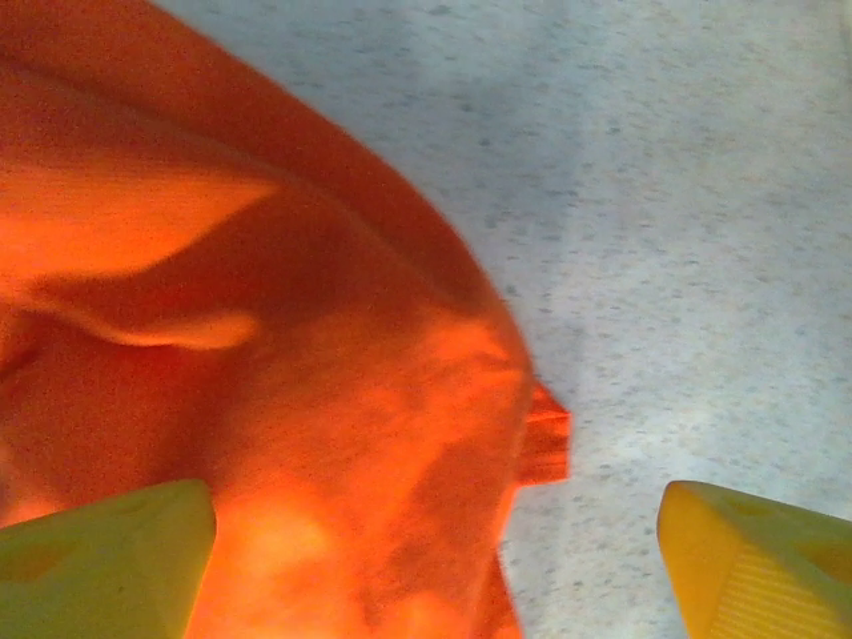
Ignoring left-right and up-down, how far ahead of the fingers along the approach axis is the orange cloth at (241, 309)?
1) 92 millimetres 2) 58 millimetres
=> 2) 58 millimetres
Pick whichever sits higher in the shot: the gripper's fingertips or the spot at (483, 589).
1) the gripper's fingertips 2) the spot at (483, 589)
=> 1) the gripper's fingertips
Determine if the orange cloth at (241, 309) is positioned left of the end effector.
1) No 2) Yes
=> 2) Yes
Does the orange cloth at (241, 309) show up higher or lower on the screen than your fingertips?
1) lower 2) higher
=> 2) higher
